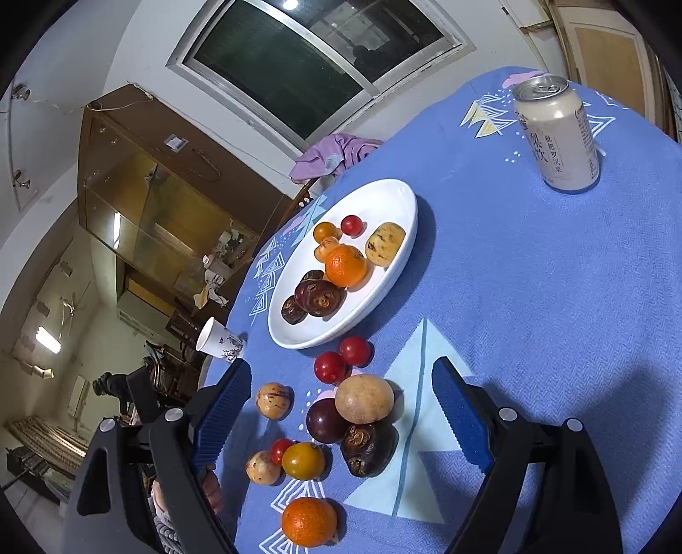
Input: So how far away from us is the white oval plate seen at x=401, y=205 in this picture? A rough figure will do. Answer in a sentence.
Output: The white oval plate seen at x=401, y=205 sits about 30 centimetres away.
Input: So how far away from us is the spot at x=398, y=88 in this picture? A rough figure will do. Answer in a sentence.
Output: The spot at x=398, y=88 sits about 99 centimetres away.
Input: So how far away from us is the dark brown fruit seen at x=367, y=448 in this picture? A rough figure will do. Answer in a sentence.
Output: The dark brown fruit seen at x=367, y=448 sits about 16 centimetres away.
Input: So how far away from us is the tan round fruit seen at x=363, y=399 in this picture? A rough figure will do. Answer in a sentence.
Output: The tan round fruit seen at x=363, y=399 sits about 17 centimetres away.
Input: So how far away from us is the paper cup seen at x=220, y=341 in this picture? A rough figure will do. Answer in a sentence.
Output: The paper cup seen at x=220, y=341 sits about 44 centimetres away.
